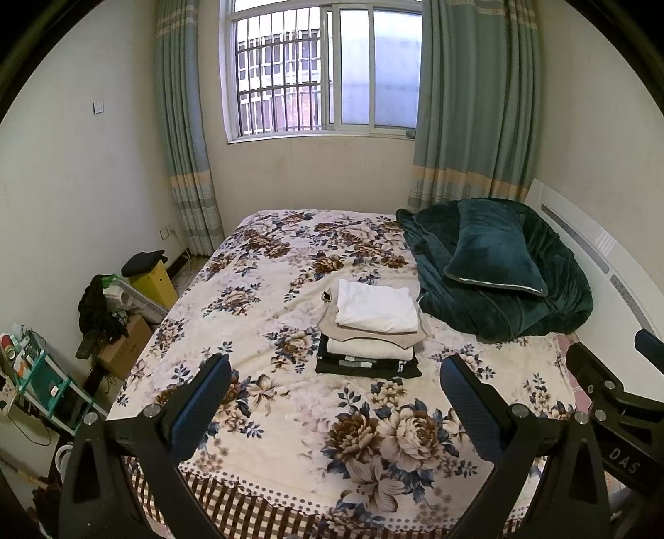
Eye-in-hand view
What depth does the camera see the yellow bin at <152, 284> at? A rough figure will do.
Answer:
about 135 cm
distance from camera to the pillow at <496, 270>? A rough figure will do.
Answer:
about 78 cm
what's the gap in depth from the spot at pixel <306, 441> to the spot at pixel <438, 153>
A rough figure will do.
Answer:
about 84 cm
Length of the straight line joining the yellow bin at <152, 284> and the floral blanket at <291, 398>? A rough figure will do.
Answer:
about 129 cm
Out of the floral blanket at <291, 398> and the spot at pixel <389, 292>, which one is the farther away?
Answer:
the spot at pixel <389, 292>
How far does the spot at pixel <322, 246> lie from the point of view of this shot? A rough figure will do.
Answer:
about 129 cm
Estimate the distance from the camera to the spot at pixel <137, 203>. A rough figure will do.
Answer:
about 144 cm
